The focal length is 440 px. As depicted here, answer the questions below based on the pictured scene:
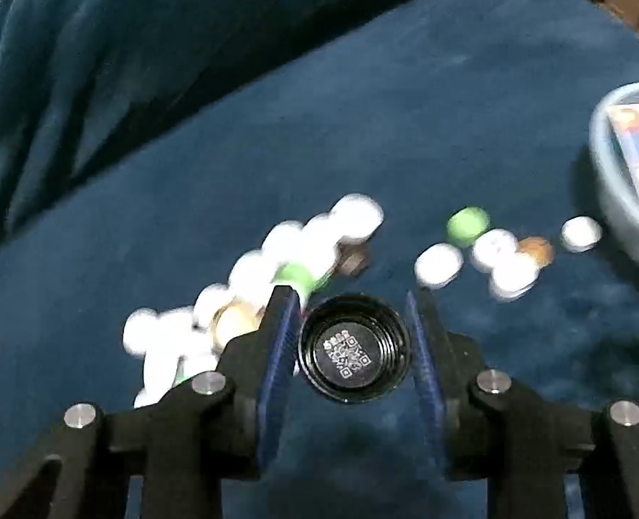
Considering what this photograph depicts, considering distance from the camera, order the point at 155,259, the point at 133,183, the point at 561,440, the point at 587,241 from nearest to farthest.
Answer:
the point at 561,440, the point at 587,241, the point at 155,259, the point at 133,183

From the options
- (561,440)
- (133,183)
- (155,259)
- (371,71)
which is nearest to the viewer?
(561,440)

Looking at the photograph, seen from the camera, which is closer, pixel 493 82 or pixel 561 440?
pixel 561 440

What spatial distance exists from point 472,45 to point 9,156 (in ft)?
1.946

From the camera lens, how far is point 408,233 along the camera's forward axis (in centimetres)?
37.5

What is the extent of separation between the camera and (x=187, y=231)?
404mm

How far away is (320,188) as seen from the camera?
416 millimetres

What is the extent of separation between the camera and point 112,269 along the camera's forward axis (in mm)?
388

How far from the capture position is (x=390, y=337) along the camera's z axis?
0.396 feet

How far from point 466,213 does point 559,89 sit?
0.849 ft

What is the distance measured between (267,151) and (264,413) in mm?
400

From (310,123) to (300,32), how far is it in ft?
0.474

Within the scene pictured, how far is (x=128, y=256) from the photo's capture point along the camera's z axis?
395 mm

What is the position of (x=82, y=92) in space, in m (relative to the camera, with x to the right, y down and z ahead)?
(-0.251, -0.162, 0.387)

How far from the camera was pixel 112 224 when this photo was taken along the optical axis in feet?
1.371

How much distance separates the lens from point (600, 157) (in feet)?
0.996

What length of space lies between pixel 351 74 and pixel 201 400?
50.3 cm

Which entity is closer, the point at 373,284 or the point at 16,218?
the point at 373,284

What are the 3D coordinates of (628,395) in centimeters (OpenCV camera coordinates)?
(22.6, 11.3, 26.3)

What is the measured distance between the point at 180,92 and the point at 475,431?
18.86 inches

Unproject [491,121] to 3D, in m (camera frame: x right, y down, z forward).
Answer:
(0.189, -0.148, 0.441)

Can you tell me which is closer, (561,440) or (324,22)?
(561,440)

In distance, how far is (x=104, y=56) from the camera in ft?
1.254
